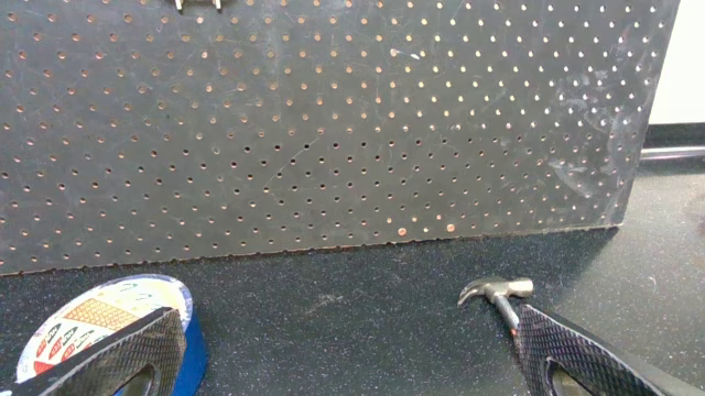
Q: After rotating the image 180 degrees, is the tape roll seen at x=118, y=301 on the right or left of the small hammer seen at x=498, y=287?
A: Right.
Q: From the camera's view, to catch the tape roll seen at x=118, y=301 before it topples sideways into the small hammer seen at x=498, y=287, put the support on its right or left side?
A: Right.
